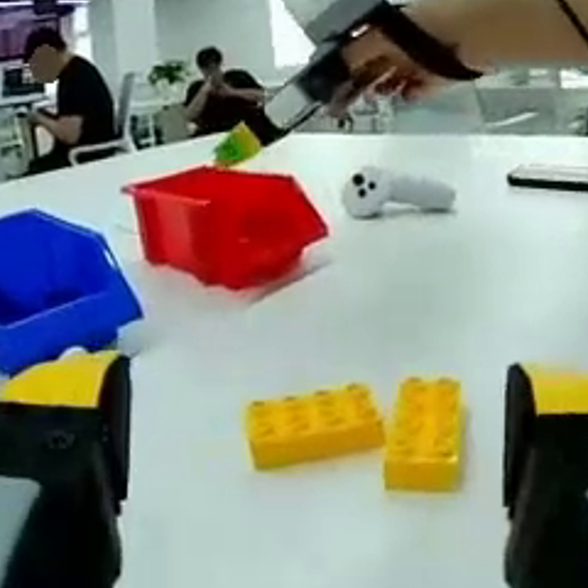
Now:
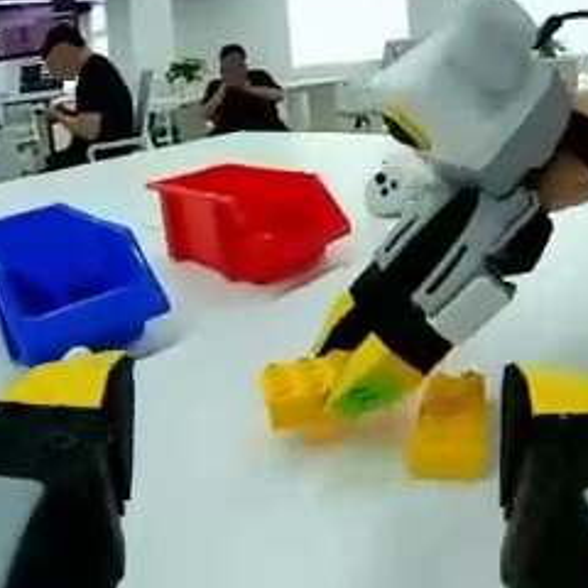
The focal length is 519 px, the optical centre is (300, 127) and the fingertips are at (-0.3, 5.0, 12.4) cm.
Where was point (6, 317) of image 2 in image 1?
out of view
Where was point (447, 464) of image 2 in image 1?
[424, 475]
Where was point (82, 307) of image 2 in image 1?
[54, 314]
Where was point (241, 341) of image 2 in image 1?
[219, 346]
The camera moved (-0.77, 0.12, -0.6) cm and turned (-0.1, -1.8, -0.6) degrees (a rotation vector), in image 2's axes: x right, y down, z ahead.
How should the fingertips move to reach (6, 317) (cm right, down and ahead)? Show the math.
Match in image 1: out of view, so can't triangulate
Depth by eye: about 27.0 cm
Right of the camera: about -18.3 cm
Down from the camera: about 11.8 cm
From the fingertips = (right, down, depth) - fingertips = (-18.3, 11.8, 27.0) - (-0.3, 5.0, 12.4) = (-18.0, 6.8, 14.6) cm
Between the fingers? no
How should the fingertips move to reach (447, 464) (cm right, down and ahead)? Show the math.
Match in image 1: (424, 475)
Lens distortion: too large to triangulate
Depth by eye: about 18.3 cm
Right of the camera: about 6.3 cm
Down from the camera: about 14.5 cm
From the fingertips = (right, down, depth) - fingertips = (6.3, 14.5, 18.3) - (-0.3, 5.0, 12.4) = (6.6, 9.5, 5.9) cm
Between the fingers? no
